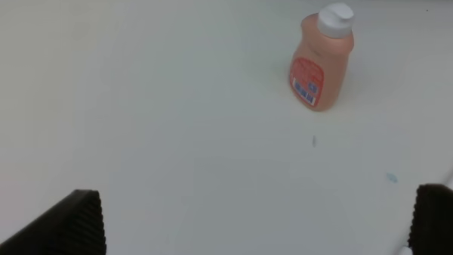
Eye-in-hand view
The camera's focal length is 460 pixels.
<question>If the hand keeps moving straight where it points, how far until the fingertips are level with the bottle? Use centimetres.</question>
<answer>about 25.4 cm</answer>
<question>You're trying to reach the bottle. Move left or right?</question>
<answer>right</answer>
